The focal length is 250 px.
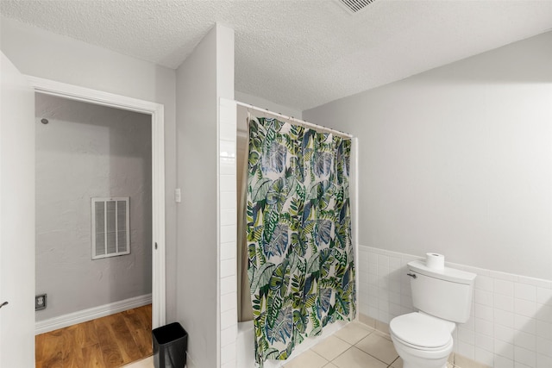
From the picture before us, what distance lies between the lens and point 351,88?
2520mm

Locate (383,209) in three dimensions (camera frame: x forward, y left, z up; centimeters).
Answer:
(241, -102, -25)

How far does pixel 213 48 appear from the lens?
5.25 feet

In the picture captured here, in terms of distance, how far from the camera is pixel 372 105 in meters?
2.50

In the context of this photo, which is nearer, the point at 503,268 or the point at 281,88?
the point at 503,268

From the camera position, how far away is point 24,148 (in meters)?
1.45

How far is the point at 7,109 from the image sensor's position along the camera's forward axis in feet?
4.11

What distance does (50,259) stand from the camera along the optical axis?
93.4 inches

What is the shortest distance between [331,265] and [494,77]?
6.24 feet

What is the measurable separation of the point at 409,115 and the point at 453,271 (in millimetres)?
1319

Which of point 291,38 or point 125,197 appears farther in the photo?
point 125,197

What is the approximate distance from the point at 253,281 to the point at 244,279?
0.09m

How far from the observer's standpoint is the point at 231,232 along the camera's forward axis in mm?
1609

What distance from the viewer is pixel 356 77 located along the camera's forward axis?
2.30 m

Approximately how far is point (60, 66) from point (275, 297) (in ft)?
7.01

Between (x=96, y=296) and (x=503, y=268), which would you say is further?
(x=96, y=296)

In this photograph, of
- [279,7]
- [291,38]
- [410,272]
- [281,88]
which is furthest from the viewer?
[281,88]

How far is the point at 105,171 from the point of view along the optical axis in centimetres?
265

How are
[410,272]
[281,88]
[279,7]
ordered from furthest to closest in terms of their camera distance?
[281,88], [410,272], [279,7]

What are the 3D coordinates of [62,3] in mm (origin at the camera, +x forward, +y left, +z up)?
(1387, 1170, 992)

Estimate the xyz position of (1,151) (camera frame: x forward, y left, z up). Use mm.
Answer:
(1192, 1294, 154)

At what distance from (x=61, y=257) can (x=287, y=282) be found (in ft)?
7.21

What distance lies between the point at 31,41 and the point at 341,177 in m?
2.46
